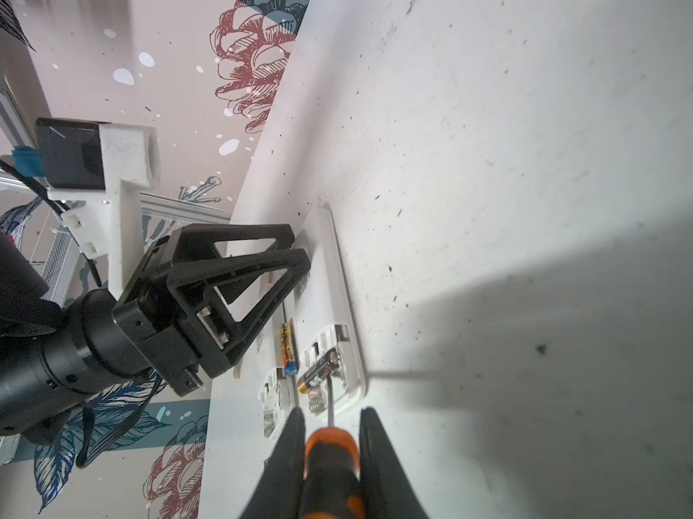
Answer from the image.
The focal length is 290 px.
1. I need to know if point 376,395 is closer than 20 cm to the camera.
Yes
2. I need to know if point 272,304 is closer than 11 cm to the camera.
No
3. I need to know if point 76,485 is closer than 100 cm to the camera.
Yes
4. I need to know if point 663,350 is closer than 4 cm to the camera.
No
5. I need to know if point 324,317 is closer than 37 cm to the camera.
Yes
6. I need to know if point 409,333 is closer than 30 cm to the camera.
Yes
